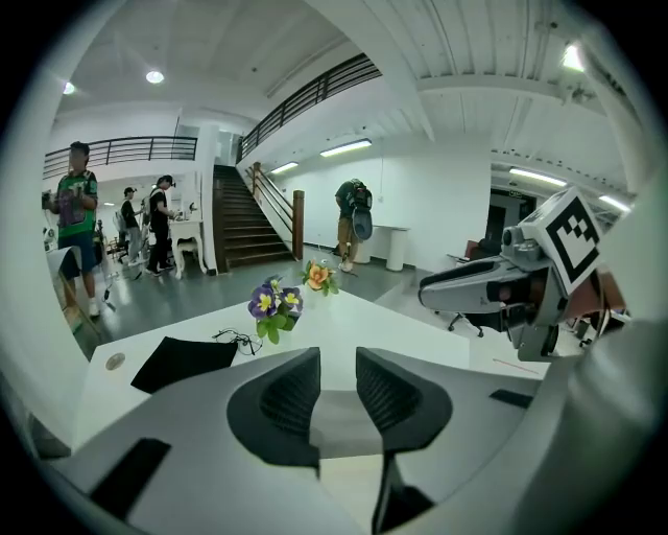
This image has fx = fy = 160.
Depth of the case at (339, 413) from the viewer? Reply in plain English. From the viewpoint of this photo, the case at (339, 413) is 19 cm away.
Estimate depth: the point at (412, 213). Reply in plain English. In camera coordinates, the point at (412, 213) has a depth of 250 cm.
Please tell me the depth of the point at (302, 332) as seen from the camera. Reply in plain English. The range from the camera to the point at (302, 332) is 36 cm.
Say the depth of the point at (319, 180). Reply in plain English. The distance from the camera to the point at (319, 180) is 356 cm.
